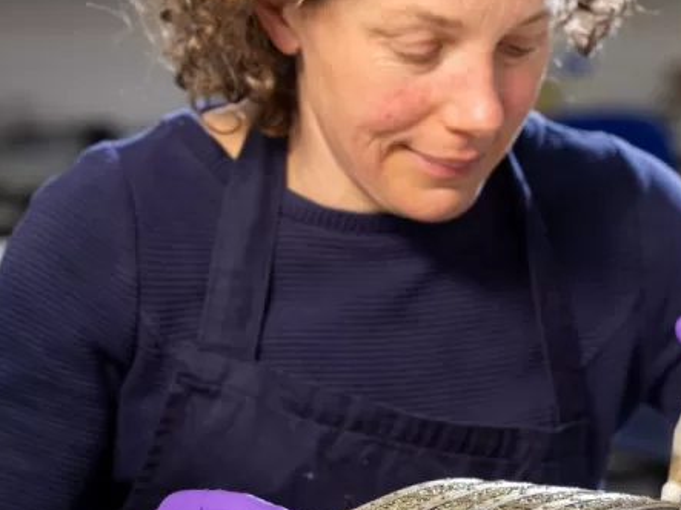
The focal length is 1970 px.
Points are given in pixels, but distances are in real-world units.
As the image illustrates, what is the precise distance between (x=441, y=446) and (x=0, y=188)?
9.97 ft

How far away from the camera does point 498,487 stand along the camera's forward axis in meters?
1.15

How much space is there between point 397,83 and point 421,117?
3cm

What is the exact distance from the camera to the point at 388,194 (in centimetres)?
138

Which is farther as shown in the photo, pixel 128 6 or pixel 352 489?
pixel 128 6

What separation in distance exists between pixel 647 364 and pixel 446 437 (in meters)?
0.21

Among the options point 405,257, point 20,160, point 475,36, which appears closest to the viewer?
point 475,36

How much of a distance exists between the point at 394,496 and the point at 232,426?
31cm

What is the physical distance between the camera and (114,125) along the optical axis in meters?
4.88

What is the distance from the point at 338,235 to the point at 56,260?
0.69ft

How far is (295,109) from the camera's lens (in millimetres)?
1542

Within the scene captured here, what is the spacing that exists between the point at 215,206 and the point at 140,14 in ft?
0.81

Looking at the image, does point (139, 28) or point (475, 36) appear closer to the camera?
point (475, 36)

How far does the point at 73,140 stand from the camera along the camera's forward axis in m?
4.76

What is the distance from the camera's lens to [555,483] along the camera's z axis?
1483mm

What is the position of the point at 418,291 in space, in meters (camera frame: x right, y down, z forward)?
(0.06, 0.03, 1.50)

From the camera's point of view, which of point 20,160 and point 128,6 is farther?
point 20,160

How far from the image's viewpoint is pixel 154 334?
4.71 ft

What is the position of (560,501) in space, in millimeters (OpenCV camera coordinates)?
(122, 138, 1092)

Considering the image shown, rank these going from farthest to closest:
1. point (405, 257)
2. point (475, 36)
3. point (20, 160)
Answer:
point (20, 160)
point (405, 257)
point (475, 36)

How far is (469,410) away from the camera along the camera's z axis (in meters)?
1.47

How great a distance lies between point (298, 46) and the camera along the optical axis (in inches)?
57.7

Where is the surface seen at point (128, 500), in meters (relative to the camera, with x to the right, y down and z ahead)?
(-0.16, 0.18, 1.47)
